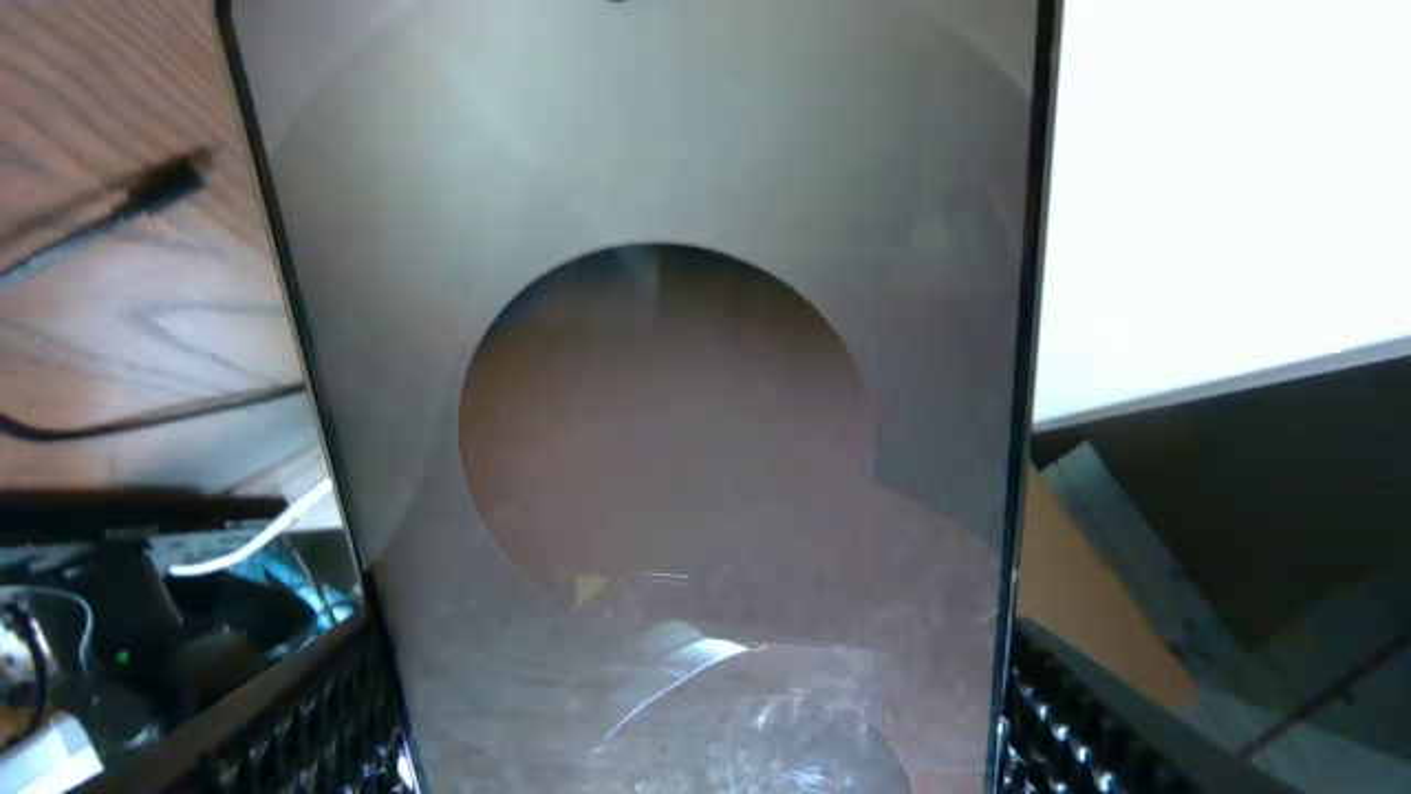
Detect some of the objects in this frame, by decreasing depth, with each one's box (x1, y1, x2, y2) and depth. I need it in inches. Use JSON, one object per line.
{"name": "white monitor", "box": [1034, 0, 1411, 430], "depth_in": 19.1}
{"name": "black cable", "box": [0, 384, 304, 443], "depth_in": 16.3}
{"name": "black cable", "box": [0, 148, 212, 291], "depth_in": 10.2}

